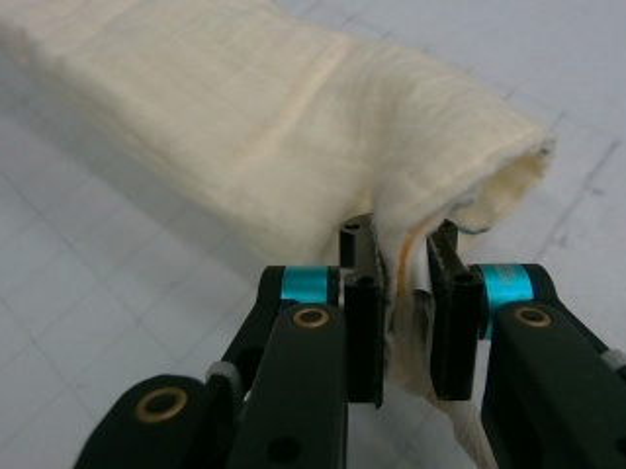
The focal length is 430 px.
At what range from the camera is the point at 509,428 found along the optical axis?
6.2cm

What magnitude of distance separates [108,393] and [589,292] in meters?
0.134

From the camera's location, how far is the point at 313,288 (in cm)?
7.7

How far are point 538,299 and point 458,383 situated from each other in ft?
0.069

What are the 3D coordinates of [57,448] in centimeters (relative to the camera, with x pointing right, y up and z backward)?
(-6.5, -5.5, -11.4)

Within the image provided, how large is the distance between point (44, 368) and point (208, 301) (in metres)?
0.048

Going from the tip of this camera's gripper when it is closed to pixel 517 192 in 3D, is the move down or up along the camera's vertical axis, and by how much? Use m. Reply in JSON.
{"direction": "up", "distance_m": 0.018}

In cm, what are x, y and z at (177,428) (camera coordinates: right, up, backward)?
(-1.6, -2.3, -5.2)

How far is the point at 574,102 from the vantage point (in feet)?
0.473

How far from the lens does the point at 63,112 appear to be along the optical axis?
180 millimetres

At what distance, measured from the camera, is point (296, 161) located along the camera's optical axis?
10.4 cm

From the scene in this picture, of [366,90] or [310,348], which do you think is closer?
[310,348]

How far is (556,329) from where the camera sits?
2.44 inches

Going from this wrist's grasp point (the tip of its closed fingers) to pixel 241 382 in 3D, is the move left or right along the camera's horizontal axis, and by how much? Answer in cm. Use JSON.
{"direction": "left", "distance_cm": 3.0}

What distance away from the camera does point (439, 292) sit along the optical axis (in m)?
0.077

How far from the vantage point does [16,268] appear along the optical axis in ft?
0.473

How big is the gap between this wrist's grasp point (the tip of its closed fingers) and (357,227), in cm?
2.4

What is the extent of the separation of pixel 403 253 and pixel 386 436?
0.158 feet

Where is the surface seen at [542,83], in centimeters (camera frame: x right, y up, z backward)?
(8.6, 5.7, -15.1)

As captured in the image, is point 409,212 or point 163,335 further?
point 163,335

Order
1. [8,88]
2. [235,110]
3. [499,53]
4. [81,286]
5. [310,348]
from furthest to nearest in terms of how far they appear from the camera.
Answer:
[8,88], [499,53], [81,286], [235,110], [310,348]

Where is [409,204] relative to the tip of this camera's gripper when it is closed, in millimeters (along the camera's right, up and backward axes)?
(1, 13, 25)

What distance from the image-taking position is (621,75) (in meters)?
0.147

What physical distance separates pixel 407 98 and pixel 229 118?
4.6cm

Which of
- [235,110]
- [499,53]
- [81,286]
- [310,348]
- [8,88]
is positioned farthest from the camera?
[8,88]

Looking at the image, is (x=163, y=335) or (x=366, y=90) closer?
(x=366, y=90)

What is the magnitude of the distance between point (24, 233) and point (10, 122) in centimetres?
5.9
